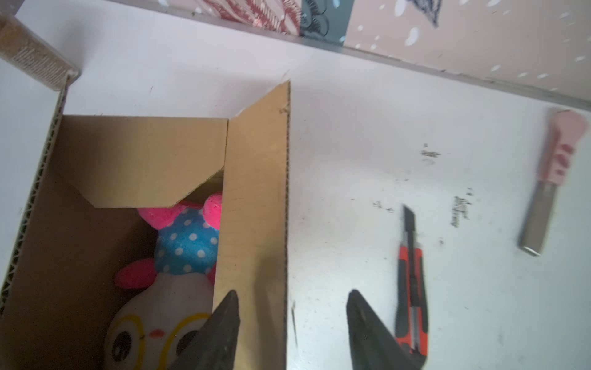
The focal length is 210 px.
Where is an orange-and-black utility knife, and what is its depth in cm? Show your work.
Location: (411, 328)
Opposite edges: (398, 286), (424, 286)
Size in the image = 424 - 398 = 26 px
Physical size ≈ 3.4 cm
Distance = focal length × physical size / size in the image = 210 × 3.4 / 26 = 27.5 cm
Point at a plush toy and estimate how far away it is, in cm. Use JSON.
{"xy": [154, 325], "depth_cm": 18.3}
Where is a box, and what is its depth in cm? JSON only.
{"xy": [115, 165], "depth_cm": 15.3}
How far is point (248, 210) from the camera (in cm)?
12.6
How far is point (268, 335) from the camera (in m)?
0.10
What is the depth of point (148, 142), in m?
0.16
